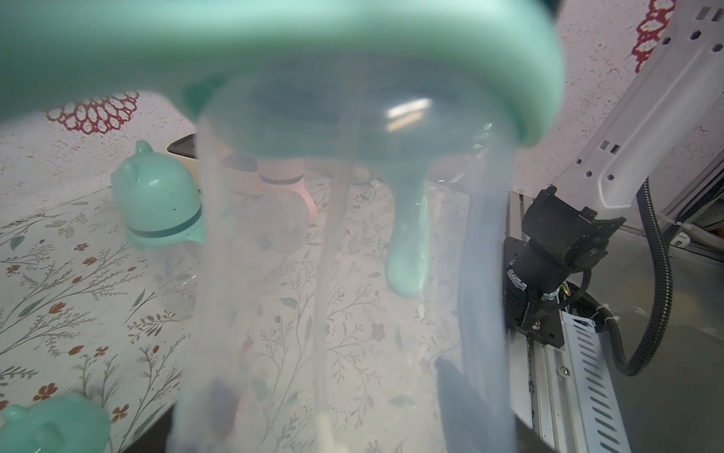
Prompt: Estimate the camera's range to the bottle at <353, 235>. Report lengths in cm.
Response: 38.4 cm

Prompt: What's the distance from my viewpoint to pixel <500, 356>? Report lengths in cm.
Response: 31.5 cm

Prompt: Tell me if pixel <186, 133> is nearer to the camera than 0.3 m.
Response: no

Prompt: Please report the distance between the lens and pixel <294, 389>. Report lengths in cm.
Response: 27.6 cm

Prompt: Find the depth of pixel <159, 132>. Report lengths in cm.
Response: 59.3 cm

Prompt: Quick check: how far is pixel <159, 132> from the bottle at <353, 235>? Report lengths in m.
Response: 0.537 m

